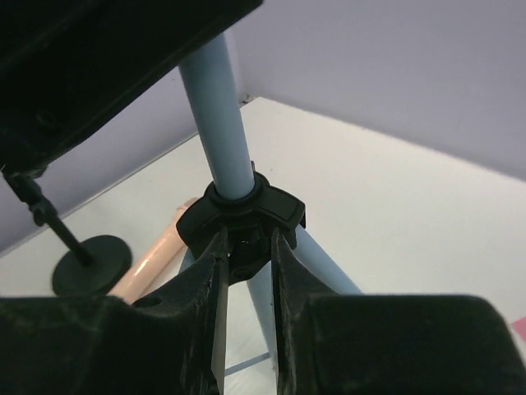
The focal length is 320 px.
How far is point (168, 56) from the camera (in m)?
0.09
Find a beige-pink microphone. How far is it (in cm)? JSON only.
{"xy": [134, 283], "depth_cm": 41.9}
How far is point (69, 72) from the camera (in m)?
0.09
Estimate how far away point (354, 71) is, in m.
0.60
